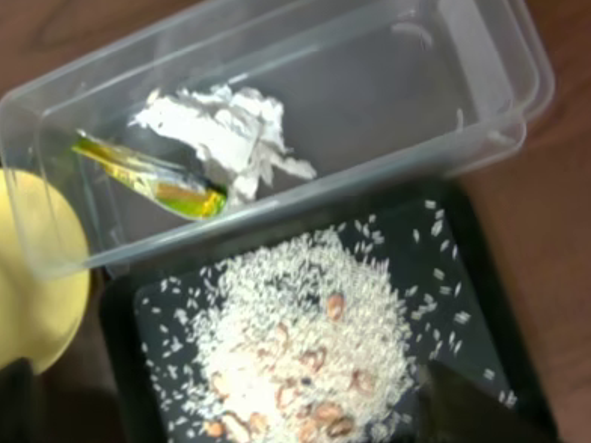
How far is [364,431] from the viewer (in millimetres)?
353

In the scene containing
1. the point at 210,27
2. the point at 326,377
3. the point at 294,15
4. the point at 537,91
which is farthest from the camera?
the point at 326,377

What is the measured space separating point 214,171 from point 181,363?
0.15m

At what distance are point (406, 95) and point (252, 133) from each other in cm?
11.6

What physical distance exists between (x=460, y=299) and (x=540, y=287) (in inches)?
2.02

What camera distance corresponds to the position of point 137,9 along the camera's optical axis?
41.3cm

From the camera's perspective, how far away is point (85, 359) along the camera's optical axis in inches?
15.08

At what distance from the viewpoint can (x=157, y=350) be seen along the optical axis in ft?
1.25

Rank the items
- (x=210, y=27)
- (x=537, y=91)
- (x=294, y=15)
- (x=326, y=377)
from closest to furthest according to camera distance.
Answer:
1. (x=537, y=91)
2. (x=210, y=27)
3. (x=294, y=15)
4. (x=326, y=377)

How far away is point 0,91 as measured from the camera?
42.1cm

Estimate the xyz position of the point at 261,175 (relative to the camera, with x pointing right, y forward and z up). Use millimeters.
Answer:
(-27, 368, 34)

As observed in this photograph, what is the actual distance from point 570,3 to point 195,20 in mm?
263

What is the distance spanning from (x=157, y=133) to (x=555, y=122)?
28.9 centimetres

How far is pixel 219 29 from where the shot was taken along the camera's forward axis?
32.0cm

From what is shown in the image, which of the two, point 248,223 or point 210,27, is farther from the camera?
point 248,223

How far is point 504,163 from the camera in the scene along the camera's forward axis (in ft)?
1.20

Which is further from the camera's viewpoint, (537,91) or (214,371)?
(214,371)

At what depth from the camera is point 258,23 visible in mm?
328

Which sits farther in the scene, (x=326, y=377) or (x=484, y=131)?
(x=326, y=377)

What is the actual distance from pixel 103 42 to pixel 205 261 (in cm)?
21.8

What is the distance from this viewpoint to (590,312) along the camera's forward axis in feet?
1.15

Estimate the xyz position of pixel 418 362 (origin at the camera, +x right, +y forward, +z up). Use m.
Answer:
(0.083, 0.354, -0.098)

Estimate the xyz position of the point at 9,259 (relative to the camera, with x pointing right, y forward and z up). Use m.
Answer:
(-0.251, 0.398, -0.034)
